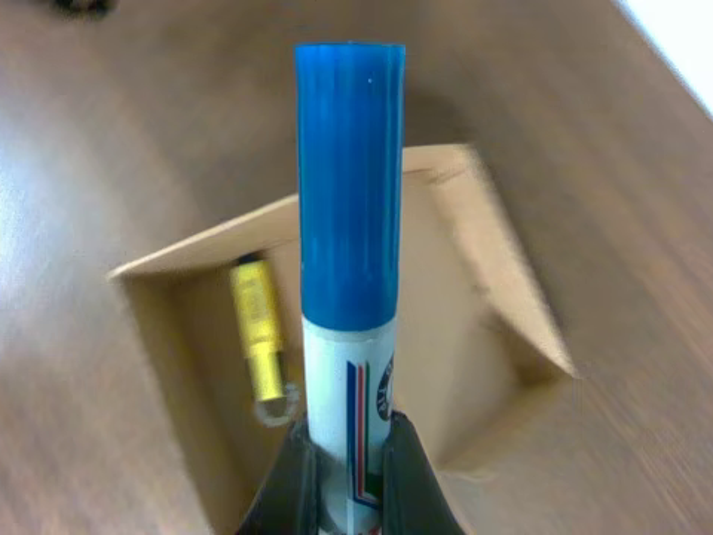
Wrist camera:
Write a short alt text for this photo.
A gripper holds up a white marker with a blue cap above an open cardboard box with a yellow item inside.
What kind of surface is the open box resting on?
It is resting on a brown surface that looks like wood.
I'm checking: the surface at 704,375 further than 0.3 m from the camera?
yes
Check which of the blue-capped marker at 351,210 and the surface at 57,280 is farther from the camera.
the surface at 57,280
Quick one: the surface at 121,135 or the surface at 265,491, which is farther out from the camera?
the surface at 121,135
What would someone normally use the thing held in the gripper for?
It looks like a marker, which is used for writing or drawing.
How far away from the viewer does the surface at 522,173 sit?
0.422 m
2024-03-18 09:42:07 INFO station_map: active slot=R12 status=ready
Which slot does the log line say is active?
R12
